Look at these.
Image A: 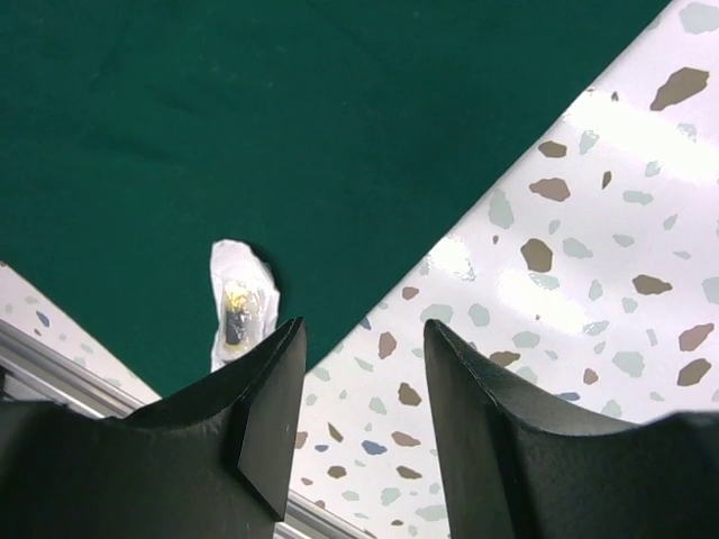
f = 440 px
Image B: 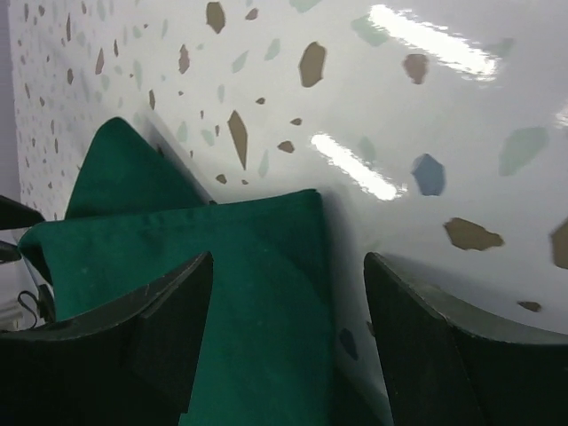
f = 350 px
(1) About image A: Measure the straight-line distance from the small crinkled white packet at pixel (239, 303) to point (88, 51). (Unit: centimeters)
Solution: I get 18.1 centimetres.
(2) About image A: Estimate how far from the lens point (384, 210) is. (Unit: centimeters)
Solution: Its depth is about 25.8 centimetres.
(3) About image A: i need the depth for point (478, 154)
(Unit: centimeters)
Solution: Somewhere near 23.4 centimetres.
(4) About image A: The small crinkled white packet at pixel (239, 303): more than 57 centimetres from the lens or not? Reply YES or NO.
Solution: NO
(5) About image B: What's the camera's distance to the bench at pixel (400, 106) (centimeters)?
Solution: Roughly 13.0 centimetres from the viewpoint.
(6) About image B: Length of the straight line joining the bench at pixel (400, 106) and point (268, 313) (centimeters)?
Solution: It comes to 10.4 centimetres.
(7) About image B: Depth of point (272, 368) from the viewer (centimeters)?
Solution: 15.7 centimetres.
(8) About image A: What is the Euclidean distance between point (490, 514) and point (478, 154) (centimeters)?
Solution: It comes to 19.6 centimetres.
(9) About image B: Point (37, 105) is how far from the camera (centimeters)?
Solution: It's roughly 44.5 centimetres from the lens.
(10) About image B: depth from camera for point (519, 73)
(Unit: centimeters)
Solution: Looks like 10.4 centimetres.
